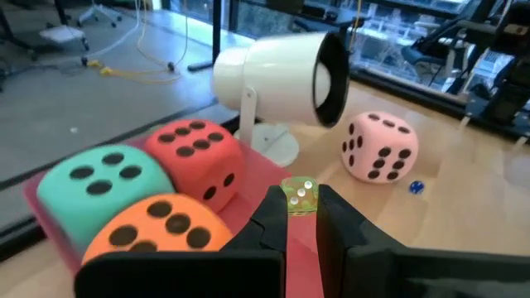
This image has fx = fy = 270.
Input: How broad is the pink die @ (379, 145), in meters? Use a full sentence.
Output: The breadth of the pink die @ (379, 145) is about 0.093 meters.
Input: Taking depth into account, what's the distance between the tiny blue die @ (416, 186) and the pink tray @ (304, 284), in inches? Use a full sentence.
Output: Measured point to point, the tiny blue die @ (416, 186) and the pink tray @ (304, 284) are 9.1 inches apart.
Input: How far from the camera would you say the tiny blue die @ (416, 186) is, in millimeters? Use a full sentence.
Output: The tiny blue die @ (416, 186) appears at a camera distance of 375 millimeters.
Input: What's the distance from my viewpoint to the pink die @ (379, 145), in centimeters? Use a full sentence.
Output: The z-distance from the camera to the pink die @ (379, 145) is 34.2 centimeters.
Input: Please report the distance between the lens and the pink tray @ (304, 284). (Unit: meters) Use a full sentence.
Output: In camera coordinates, the pink tray @ (304, 284) has a depth of 0.245 meters.
